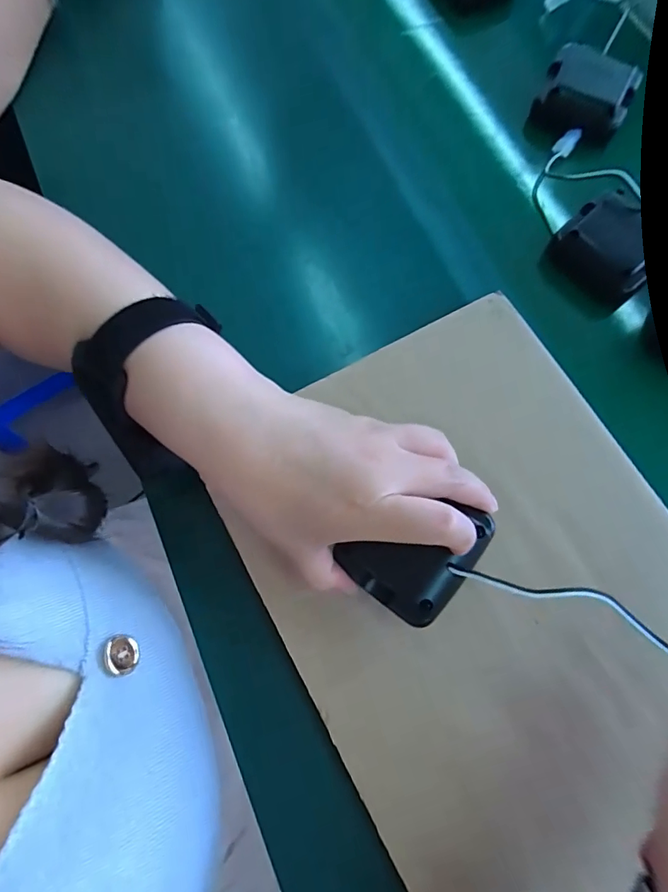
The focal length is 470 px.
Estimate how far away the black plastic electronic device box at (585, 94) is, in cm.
40.5
